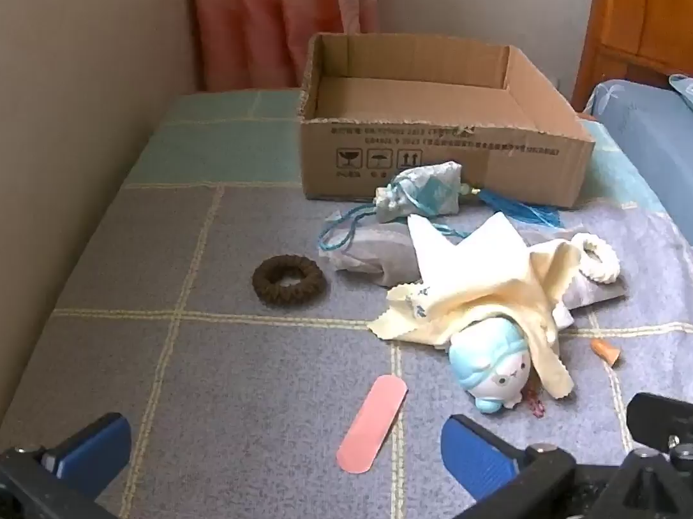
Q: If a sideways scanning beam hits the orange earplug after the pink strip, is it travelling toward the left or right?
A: right
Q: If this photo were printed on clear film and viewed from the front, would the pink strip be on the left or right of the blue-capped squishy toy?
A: left
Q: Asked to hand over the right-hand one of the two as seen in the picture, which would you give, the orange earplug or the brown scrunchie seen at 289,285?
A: the orange earplug
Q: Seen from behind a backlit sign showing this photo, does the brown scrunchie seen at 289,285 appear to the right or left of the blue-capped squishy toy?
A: right
